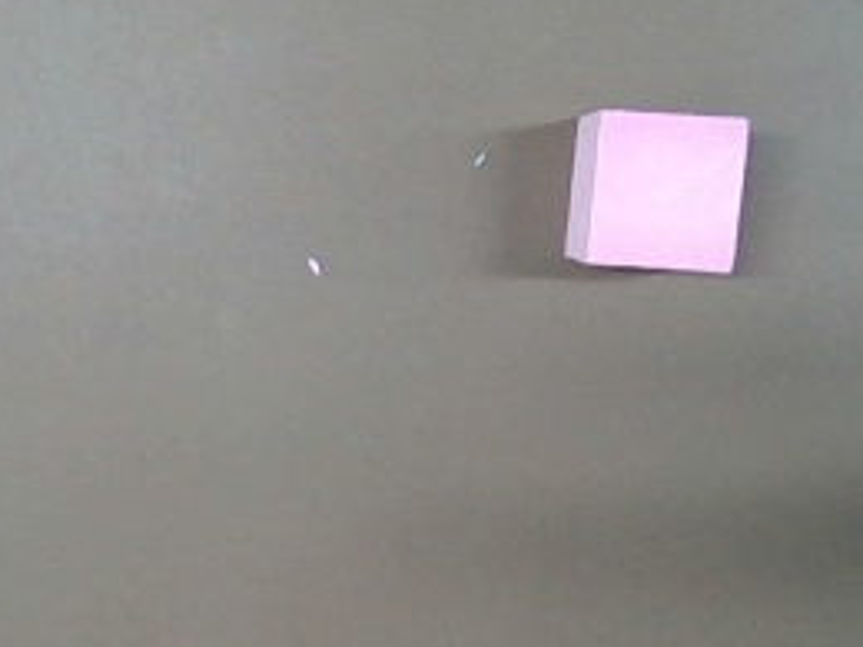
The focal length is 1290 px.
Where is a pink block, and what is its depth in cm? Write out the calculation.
Location: (662, 177)
Opposite edges: (573, 184), (742, 197)
Size in the image = √((742 − 573)² + (197 − 184)²) = 169 px
Actual size ≈ 6.7 cm
Depth = focal length × actual size / size in the image = 1290 × 6.7 / 169 = 51.1 cm
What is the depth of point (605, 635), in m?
0.60
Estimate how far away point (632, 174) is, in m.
0.52
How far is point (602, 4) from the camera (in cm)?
57.4
